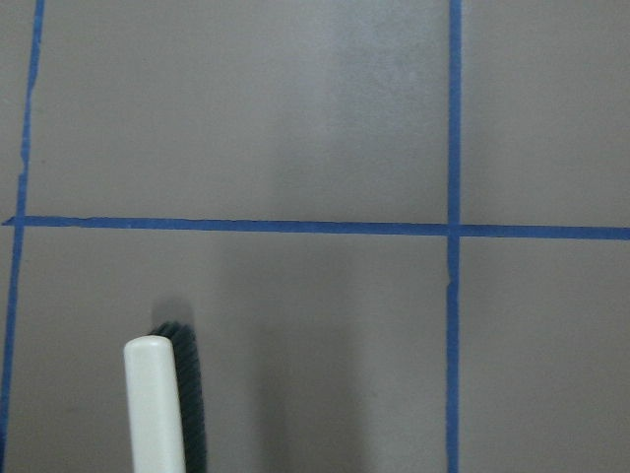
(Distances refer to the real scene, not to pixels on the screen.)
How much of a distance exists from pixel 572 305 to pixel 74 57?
0.501 m

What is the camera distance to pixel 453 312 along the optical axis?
0.374 metres

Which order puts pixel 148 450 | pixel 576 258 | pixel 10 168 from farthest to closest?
pixel 10 168
pixel 576 258
pixel 148 450

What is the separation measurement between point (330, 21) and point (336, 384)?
31.9 cm

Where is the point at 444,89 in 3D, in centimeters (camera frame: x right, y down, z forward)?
(11.0, -12.5, 38.9)

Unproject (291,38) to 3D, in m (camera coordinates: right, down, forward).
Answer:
(-0.022, -0.177, 0.412)

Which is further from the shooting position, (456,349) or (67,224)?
(67,224)

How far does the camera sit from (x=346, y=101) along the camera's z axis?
40.0cm

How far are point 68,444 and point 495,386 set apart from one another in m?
0.377

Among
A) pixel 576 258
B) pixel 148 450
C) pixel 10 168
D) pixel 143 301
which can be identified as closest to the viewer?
pixel 148 450

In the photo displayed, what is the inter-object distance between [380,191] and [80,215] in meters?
0.279

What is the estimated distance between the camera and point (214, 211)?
40.9cm

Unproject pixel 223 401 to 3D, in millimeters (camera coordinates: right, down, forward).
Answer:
(-80, 144, 394)

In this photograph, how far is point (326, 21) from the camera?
1.342ft

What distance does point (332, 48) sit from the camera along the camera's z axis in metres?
0.406

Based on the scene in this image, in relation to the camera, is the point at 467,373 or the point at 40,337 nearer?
the point at 467,373

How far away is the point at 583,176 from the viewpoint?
0.369 m

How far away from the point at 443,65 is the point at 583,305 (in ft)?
0.750

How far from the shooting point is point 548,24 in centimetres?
38.2

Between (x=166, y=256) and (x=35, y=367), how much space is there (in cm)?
16.2

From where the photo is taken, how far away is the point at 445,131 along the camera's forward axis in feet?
1.268

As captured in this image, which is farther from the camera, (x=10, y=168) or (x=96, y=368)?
(x=10, y=168)

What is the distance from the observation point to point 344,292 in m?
0.388
